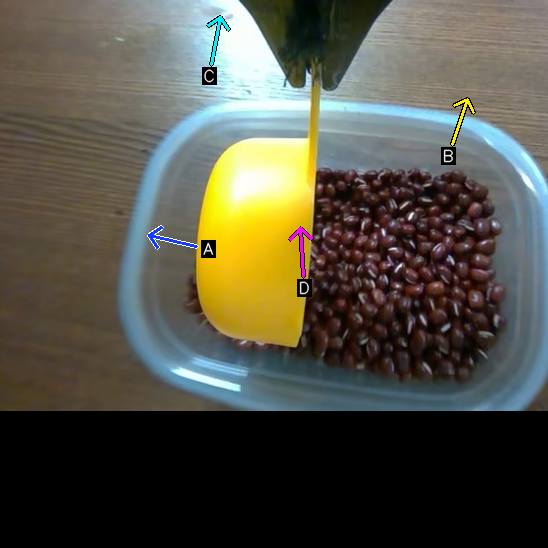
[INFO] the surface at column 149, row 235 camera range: 0.239 m
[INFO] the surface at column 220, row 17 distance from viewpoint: 0.265 m
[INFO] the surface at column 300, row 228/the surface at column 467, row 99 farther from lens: the surface at column 467, row 99
